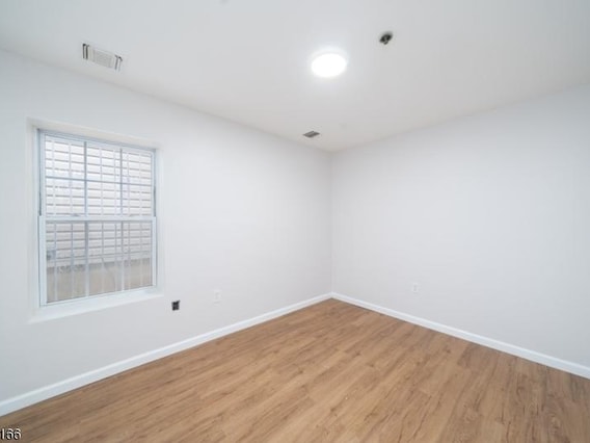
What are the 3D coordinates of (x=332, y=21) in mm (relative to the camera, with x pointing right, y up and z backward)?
(227, 1197, -1459)

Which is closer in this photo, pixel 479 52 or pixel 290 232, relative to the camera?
pixel 479 52

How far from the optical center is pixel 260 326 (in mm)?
3096

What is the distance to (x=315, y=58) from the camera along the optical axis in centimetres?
180

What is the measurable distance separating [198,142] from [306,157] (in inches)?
66.2

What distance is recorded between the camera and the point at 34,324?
182 cm

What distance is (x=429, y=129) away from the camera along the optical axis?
3022mm

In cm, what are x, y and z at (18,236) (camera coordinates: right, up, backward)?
(-199, -11, -177)

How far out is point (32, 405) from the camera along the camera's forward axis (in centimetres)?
178

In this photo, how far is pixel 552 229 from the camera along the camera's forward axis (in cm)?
223

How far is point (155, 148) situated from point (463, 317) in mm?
3796

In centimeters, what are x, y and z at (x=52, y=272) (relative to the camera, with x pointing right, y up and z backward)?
(-200, -42, -203)

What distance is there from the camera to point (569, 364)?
214 cm

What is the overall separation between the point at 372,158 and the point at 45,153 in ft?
11.7

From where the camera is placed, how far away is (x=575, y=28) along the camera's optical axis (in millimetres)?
1484

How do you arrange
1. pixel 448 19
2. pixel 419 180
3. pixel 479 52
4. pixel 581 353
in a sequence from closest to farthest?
pixel 448 19
pixel 479 52
pixel 581 353
pixel 419 180

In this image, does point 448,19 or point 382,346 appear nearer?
point 448,19

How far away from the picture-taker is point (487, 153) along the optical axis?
8.51 ft

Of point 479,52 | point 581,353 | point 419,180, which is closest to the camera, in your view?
point 479,52

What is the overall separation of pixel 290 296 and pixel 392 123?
268cm

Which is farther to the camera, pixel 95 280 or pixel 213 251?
pixel 213 251

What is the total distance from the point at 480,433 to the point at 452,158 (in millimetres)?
2539

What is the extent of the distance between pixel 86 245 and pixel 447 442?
3.07 metres
